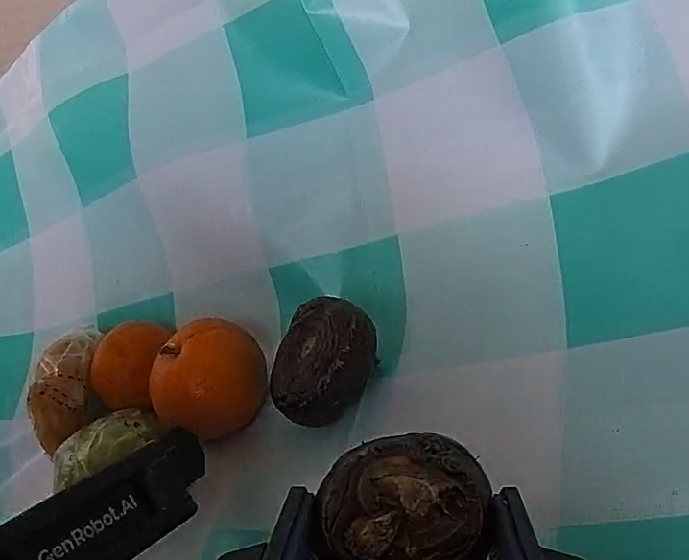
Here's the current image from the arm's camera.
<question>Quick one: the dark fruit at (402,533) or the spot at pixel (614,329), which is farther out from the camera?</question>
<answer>The spot at pixel (614,329)</answer>
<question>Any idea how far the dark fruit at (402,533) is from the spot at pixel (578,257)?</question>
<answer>About 11.3 cm</answer>
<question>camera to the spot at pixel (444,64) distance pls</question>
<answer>About 20.9 cm</answer>
